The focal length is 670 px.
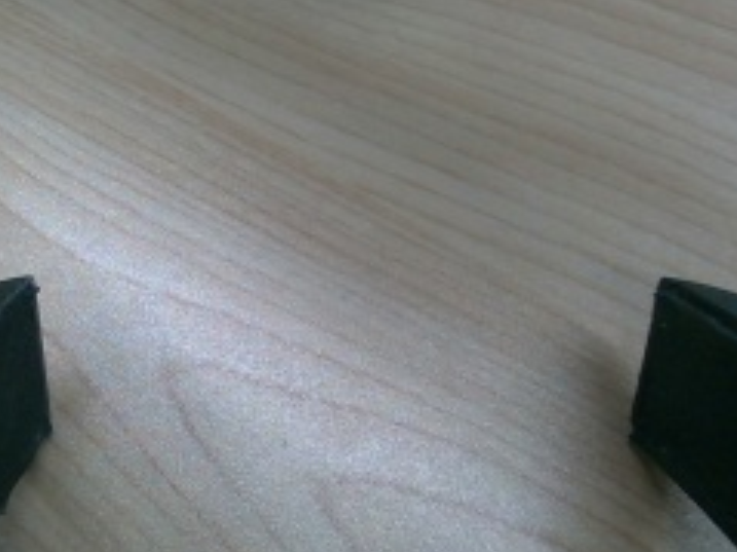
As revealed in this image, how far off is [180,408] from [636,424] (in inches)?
2.61

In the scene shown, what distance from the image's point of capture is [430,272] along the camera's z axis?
11.2cm

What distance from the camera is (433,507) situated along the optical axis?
95mm

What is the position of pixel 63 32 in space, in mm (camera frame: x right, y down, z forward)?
(-62, -50, 128)

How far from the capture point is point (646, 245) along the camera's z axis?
11.9 centimetres

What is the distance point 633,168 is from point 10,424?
0.109m

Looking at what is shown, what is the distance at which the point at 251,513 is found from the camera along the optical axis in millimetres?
92

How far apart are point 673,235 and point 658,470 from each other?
0.133 ft

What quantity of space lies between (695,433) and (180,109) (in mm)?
96

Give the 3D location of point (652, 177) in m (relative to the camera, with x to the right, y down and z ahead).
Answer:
(0.050, -0.018, 0.126)

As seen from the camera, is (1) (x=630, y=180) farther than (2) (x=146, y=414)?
Yes

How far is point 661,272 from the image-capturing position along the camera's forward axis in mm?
117

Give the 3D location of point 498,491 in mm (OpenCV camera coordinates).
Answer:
(18, 30, 97)

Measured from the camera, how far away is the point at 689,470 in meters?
0.084

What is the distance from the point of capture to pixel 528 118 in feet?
0.424

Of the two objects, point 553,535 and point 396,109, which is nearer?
point 553,535

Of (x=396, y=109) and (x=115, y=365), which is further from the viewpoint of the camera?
(x=396, y=109)

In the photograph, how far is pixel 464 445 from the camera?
3.92 inches

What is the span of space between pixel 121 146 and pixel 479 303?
0.069 metres

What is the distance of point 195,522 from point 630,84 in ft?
0.366

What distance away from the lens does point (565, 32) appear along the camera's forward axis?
0.462ft
